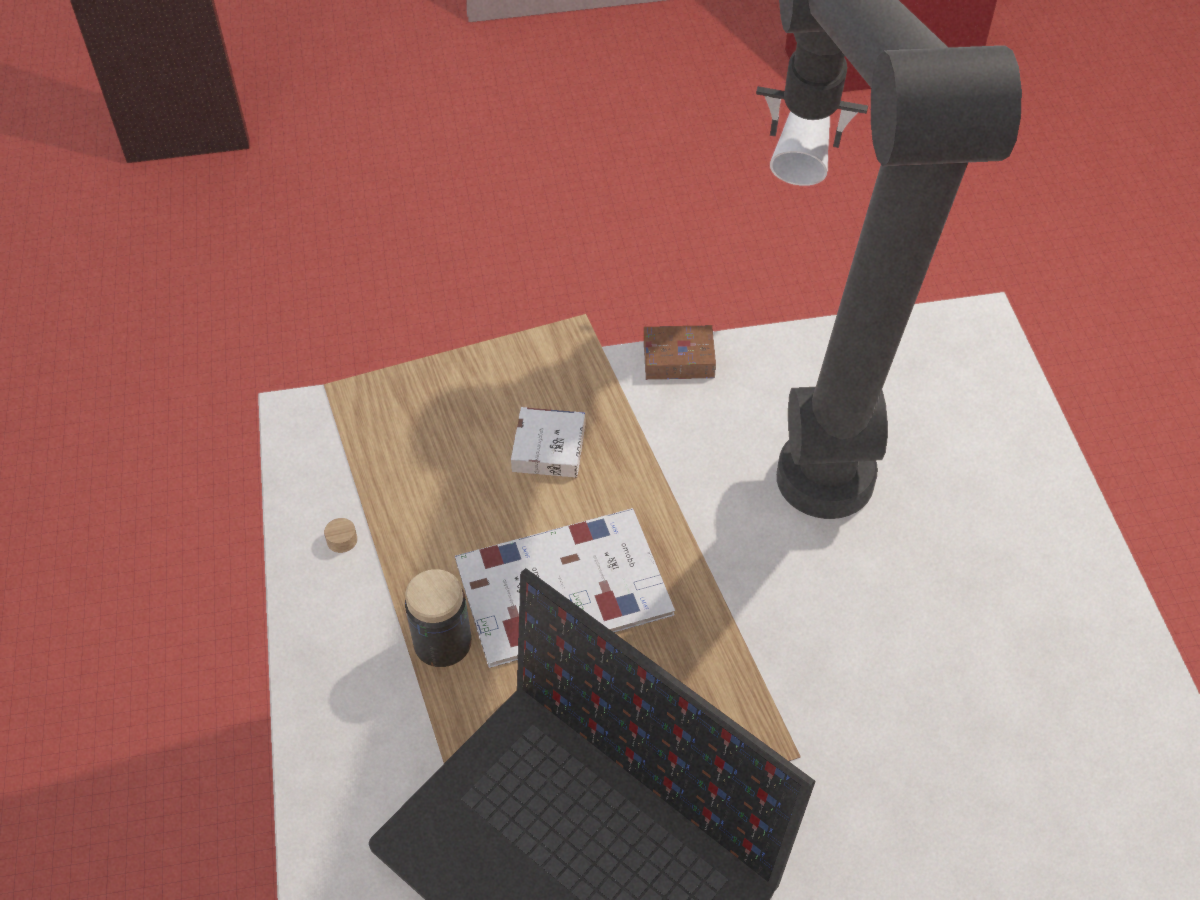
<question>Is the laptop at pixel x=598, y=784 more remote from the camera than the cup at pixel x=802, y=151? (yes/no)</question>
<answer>no</answer>
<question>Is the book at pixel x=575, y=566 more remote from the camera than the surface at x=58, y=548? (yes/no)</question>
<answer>no</answer>
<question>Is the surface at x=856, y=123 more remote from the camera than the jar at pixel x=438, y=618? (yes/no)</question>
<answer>yes</answer>
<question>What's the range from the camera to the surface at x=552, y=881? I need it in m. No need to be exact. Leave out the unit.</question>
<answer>1.4</answer>
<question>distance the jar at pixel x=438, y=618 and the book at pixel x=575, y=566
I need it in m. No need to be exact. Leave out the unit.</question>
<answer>0.2</answer>
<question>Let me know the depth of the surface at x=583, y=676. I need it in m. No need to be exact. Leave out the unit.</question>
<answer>1.4</answer>
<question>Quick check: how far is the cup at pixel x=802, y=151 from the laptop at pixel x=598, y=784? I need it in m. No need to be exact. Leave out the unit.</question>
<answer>0.8</answer>
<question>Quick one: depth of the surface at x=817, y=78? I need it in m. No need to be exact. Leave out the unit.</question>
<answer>1.6</answer>
